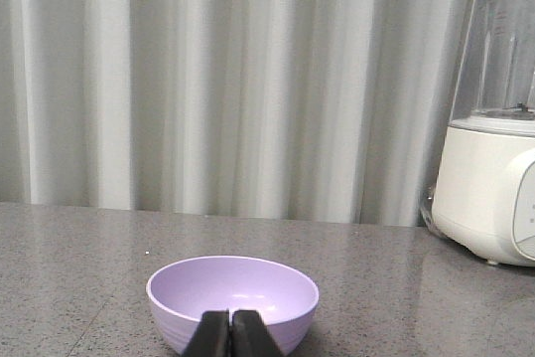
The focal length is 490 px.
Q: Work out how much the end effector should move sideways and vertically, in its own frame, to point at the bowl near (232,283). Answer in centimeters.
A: To line the gripper up with the bowl near (232,283) in its own frame, it should move 0.3 centimetres to the right and 13.6 centimetres down.
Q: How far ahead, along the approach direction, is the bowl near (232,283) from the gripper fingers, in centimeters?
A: Depth-wise, along the approach, the bowl near (232,283) lies in front of the fingers by 28.6 centimetres.
